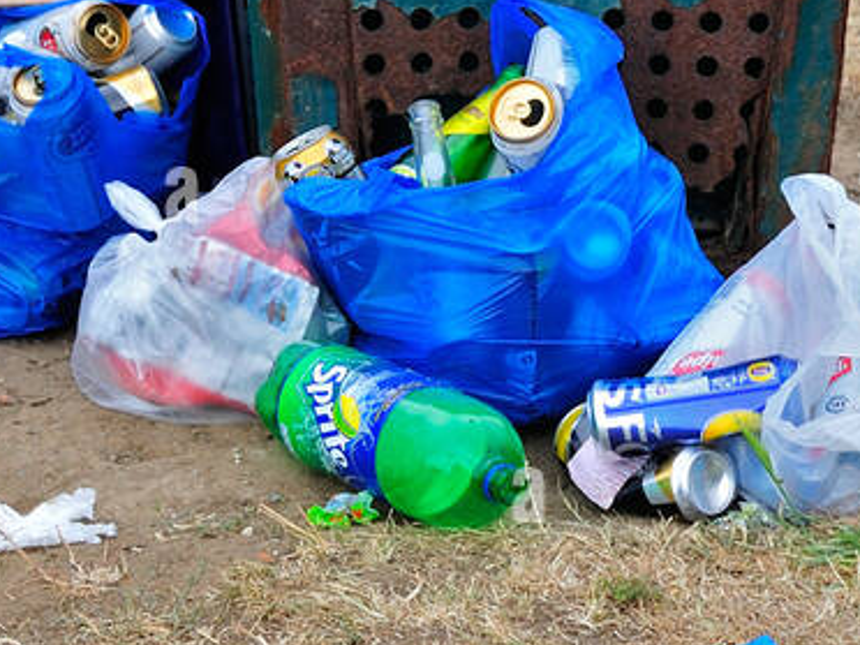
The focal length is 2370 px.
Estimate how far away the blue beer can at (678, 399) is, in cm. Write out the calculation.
Opposite edges: (584, 414), (788, 383)
True size ~ 28.4 cm
Size in pixels = sqrt((788 - 584)**2 + (414 - 383)**2) = 206 px
Distance = focal length * true size / size in pixels = 2370 * 28.4 / 206 = 326.7 cm
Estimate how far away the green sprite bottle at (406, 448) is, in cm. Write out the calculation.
Opposite edges: (269, 370), (518, 495)
True size ~ 38.4 cm
Size in pixels = sqrt((518 - 269)**2 + (495 - 370)**2) = 279 px
Distance = focal length * true size / size in pixels = 2370 * 38.4 / 279 = 326.2 cm
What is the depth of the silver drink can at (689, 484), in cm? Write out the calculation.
Opposite edges: (640, 485), (739, 485)
True size ~ 13.5 cm
Size in pixels = 739 - 640 = 99 px
Distance = focal length * true size / size in pixels = 2370 * 13.5 / 99 = 323.2 cm
